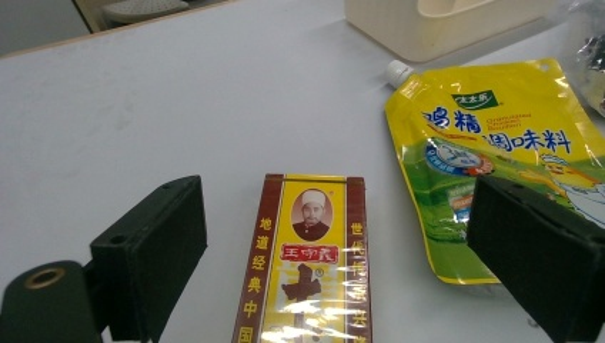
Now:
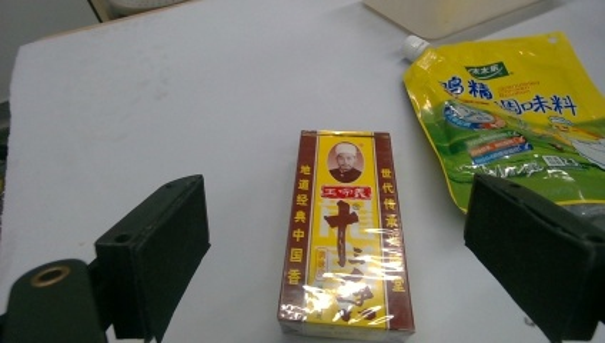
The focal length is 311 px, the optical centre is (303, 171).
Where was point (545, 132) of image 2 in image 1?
[537, 176]
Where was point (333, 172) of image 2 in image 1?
[296, 227]
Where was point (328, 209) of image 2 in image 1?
[288, 275]
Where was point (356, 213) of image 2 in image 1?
[318, 281]
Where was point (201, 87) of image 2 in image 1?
[167, 115]
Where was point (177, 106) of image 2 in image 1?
[139, 137]
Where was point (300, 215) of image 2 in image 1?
[254, 282]
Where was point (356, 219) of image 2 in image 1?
[318, 288]
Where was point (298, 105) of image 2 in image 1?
[270, 137]
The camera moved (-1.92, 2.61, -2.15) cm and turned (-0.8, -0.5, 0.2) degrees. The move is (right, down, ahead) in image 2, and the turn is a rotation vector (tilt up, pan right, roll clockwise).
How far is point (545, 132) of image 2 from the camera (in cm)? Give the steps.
Match in image 1: (537, 176)
Lens distortion: small
Corrected for the turn = (537, 176) rotated by (0.8, 0.5, -0.2) degrees = (541, 171)
Shift in y = 171 − 132 = 39 px
Pixels from centre = 171 − 171 = 0 px
Depth = (focal length × move down − pixels from centre × move ahead) / shift = (311 × 2.61 − 0 × (-2.15)) / 39 = (811.71 − 0) / 39 = 811.71 / 39 = 20.8 cm
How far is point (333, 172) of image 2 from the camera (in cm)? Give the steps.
Match in image 1: (296, 227)
Lens distortion: small
Corrected for the turn = (296, 227) rotated by (0.8, 0.5, -0.2) degrees = (299, 223)
Shift in y = 223 − 172 = 51 px
Pixels from centre = 223 − 171 = 52 px
Depth = (focal length × move down − pixels from centre × move ahead) / shift = (311 × 2.61 − 52 × (-2.15)) / 51 = (811.71 − (-111.8)) / 51 = 923.51 / 51 = 18.1 cm
